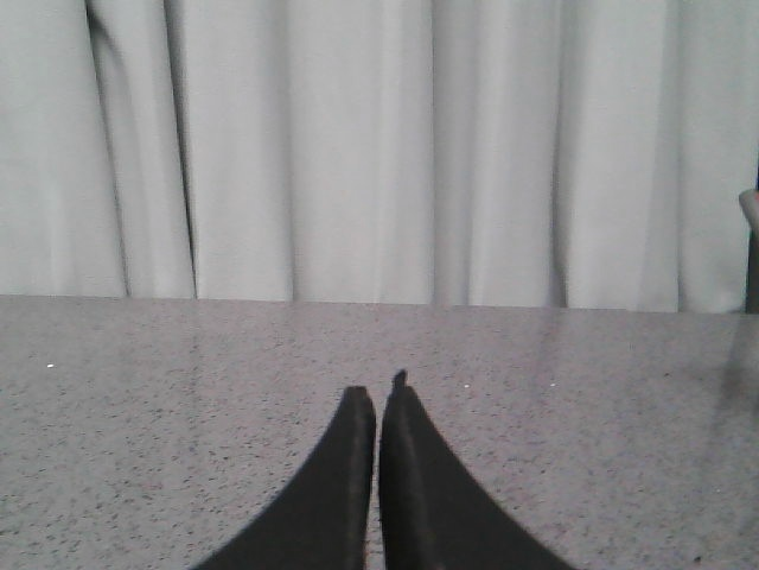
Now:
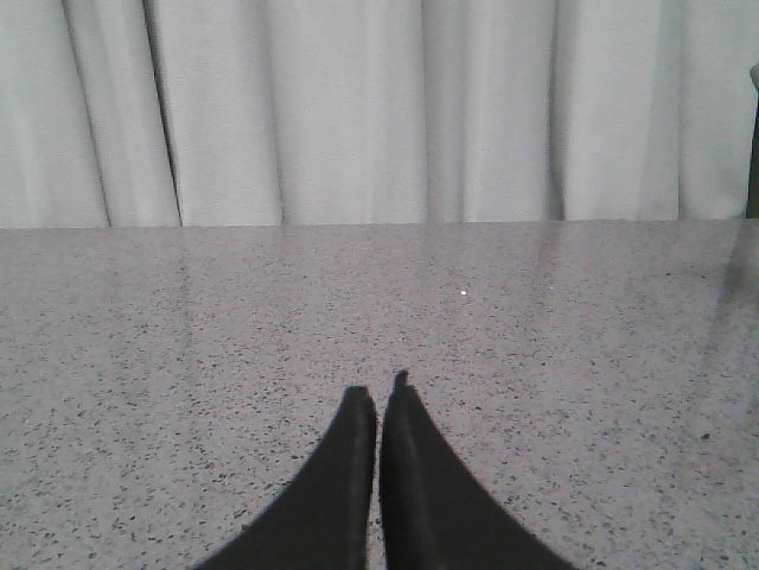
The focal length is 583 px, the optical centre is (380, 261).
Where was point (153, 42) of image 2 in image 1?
[184, 128]
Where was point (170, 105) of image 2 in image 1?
[195, 185]
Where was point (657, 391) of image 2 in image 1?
[652, 507]
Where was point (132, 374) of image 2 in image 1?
[148, 464]
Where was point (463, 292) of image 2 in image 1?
[466, 385]
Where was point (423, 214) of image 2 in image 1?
[430, 295]
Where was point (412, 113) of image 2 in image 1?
[423, 201]
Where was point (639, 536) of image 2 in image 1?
out of view
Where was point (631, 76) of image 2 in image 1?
[632, 176]
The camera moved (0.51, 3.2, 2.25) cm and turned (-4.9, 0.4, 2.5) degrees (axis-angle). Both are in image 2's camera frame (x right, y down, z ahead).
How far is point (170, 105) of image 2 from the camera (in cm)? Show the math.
Match in image 1: (195, 185)
Lens distortion: small
With the camera's turn undone = (195, 185) rotated by (4.9, -0.4, -2.5) degrees = (184, 142)
Parallax in y = 142 − 105 = 37 px
Pixels from centre = 142 − 261 = -119 px
Depth = (focal length × move down − pixels from centre × move ahead) / parallax = (583 × 3.2 − (-119) × 2.25) / 37 = (1865.6 − (-267.75)) / 37 = 2133.35 / 37 = 57.7 cm
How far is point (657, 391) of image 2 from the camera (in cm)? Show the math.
Match in image 1: (652, 507)
Lens distortion: small
With the camera's turn undone = (652, 507) rotated by (4.9, -0.4, -2.5) degrees = (648, 438)
Parallax in y = 438 − 391 = 47 px
Pixels from centre = 438 − 261 = 177 px
Depth = (focal length × move down − pixels from centre × move ahead) / parallax = (583 × 3.2 − 177 × 2.25) / 47 = (1865.6 − 398.25) / 47 = 1467.35 / 47 = 31.2 cm
